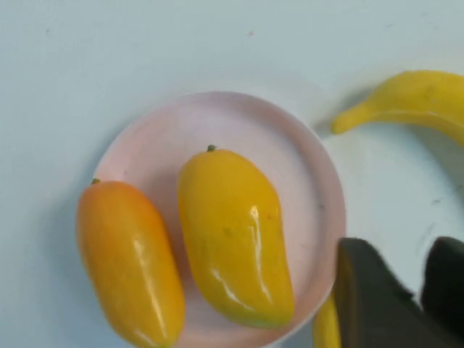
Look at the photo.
- the yellow skin at [229, 206] len: 4 in.
- the pink plate at [146, 157] depth: 13 in.
- width across the yellow skin at [229, 206]: 2 in.
- depth at the plump fruit at [125, 248]: 10 in.
